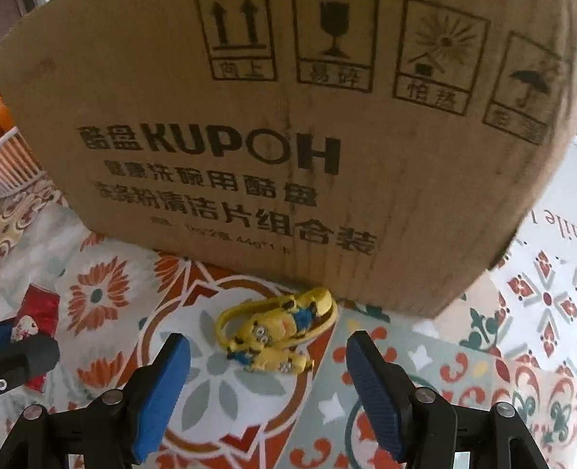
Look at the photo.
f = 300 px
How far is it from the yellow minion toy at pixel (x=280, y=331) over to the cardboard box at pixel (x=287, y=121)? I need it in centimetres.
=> 8.4 centimetres
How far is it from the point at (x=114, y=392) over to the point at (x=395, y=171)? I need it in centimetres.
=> 10.1 centimetres
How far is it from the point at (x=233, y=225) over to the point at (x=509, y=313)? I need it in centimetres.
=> 16.1 centimetres
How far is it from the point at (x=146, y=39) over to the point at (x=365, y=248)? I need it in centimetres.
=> 9.6 centimetres
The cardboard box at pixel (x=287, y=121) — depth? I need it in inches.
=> 2.8 inches
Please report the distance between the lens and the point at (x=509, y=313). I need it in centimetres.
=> 13.5 centimetres
